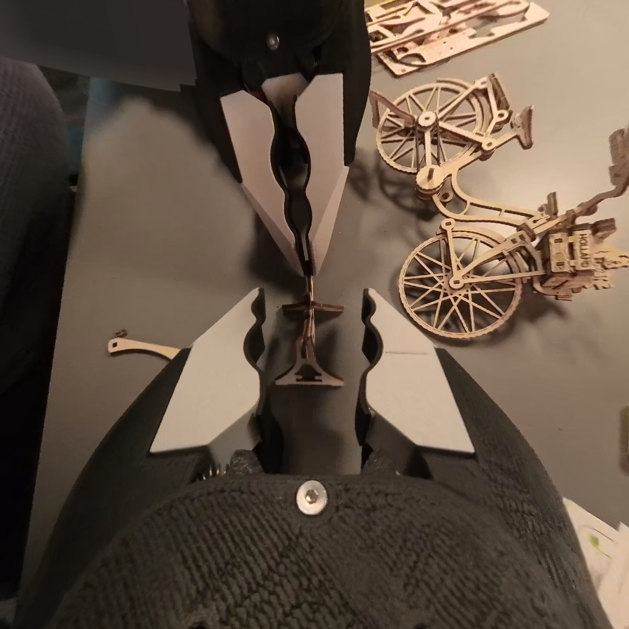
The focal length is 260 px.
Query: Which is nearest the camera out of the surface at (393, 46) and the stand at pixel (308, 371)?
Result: The stand at pixel (308, 371) is closer.
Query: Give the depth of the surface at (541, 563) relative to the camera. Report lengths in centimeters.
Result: The surface at (541, 563) sits about 4.5 cm away.
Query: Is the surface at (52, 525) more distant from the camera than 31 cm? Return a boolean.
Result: False
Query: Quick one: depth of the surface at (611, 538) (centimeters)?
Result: Somewhere near 11.6 cm.
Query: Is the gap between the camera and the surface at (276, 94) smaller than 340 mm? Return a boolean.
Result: True
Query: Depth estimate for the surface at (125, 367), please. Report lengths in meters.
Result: Roughly 0.170 m.
